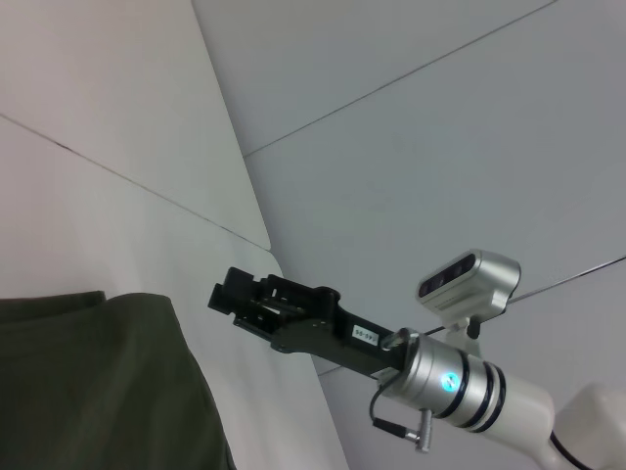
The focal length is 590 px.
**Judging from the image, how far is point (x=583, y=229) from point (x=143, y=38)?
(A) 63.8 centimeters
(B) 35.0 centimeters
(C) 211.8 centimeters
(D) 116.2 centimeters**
A

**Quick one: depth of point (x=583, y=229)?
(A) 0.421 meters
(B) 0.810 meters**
B

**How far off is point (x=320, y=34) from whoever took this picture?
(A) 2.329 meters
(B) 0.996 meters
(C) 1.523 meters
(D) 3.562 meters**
B

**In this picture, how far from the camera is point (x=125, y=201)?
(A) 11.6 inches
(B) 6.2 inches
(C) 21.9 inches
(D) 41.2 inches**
C

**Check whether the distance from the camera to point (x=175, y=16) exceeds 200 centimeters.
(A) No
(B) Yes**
A

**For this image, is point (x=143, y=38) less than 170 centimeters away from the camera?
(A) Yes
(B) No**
A

